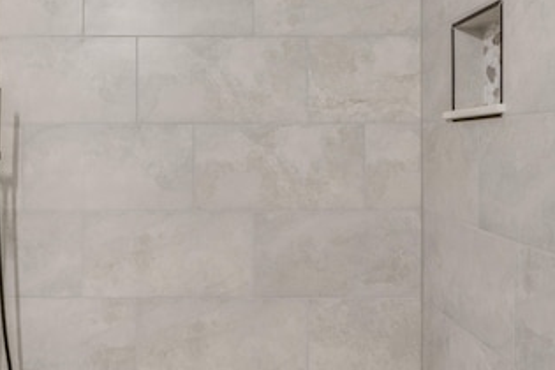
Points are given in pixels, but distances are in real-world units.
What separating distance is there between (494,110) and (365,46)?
0.65 metres

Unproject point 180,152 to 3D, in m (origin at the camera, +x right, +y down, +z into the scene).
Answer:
(-0.33, -0.11, 1.82)

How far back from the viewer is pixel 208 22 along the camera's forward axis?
1.80 metres

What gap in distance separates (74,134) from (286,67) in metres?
0.74

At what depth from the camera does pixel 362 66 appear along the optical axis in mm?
1872

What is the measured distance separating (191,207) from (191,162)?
15 centimetres

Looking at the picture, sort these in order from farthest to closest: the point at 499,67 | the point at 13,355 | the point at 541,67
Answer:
the point at 13,355 → the point at 499,67 → the point at 541,67

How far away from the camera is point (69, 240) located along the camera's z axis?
1803 mm

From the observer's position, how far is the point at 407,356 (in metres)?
1.96

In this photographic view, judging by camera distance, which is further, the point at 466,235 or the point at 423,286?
the point at 423,286

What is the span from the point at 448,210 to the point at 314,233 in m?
0.44

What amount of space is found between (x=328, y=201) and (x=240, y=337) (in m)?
0.54

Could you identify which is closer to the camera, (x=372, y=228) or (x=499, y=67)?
(x=499, y=67)

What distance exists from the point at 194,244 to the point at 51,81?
0.72 m

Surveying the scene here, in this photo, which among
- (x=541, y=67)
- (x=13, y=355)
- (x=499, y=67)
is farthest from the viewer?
(x=13, y=355)

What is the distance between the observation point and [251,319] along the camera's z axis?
1.89 meters

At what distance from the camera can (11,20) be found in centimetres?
172

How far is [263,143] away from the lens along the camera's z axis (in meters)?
1.86

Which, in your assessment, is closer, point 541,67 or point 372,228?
point 541,67

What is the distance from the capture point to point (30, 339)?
5.94ft

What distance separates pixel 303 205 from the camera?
189 cm

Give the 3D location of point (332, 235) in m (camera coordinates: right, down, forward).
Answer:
(0.18, 0.16, 1.91)

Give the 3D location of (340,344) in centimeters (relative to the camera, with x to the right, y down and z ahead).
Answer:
(20, 53, 193)
